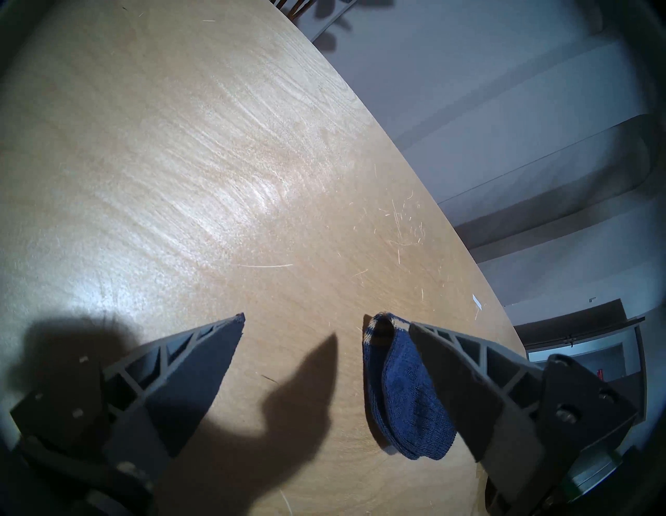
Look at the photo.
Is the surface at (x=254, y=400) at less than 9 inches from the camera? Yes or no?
yes
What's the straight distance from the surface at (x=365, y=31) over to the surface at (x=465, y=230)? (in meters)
about 1.700 meters
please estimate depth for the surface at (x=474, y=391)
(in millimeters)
about 67 millimeters
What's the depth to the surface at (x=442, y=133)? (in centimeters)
about 137.8 centimeters
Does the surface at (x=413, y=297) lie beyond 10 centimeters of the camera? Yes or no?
yes
